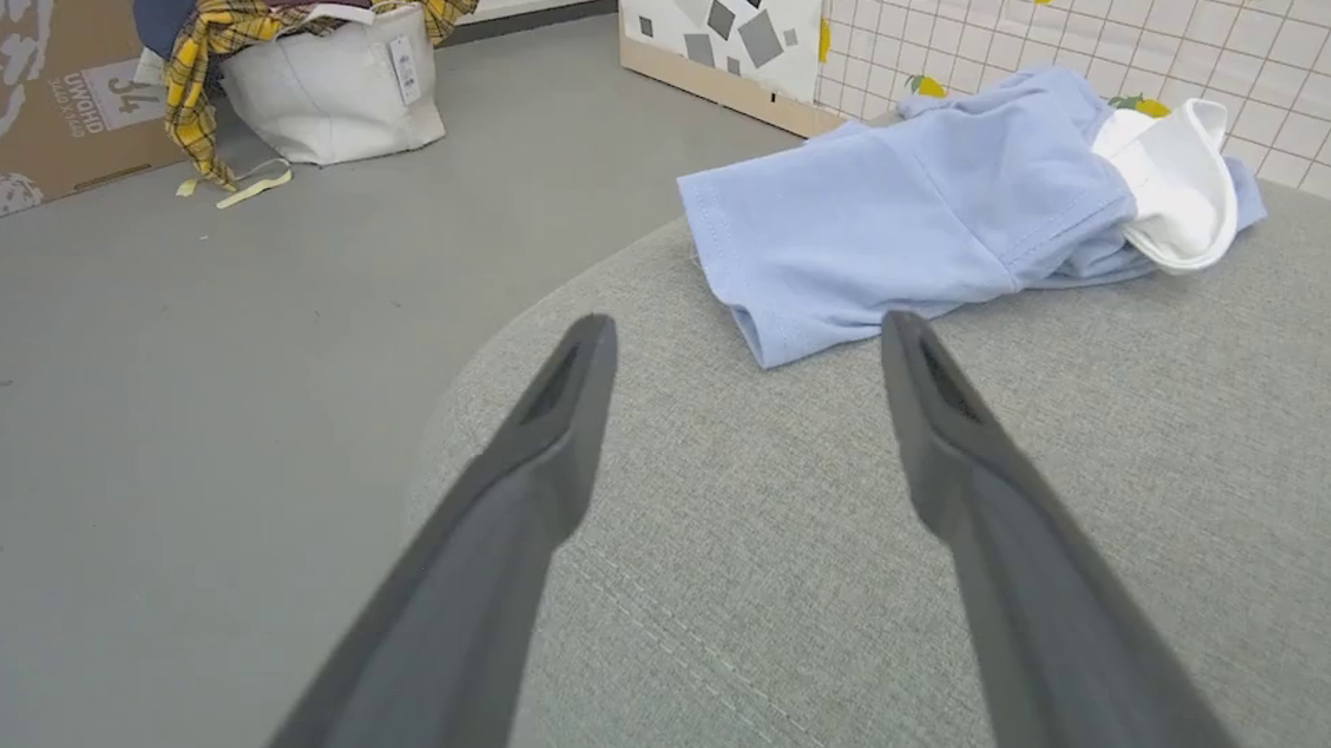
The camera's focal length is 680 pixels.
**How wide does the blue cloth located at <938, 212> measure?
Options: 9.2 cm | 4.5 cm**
9.2 cm

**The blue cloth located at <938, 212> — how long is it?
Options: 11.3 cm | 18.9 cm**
18.9 cm

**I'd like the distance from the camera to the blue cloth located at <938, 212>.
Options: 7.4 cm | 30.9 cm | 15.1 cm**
30.9 cm

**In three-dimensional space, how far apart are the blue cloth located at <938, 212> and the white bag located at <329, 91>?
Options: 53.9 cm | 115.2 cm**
115.2 cm

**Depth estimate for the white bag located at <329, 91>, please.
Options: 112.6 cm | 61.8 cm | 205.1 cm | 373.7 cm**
112.6 cm

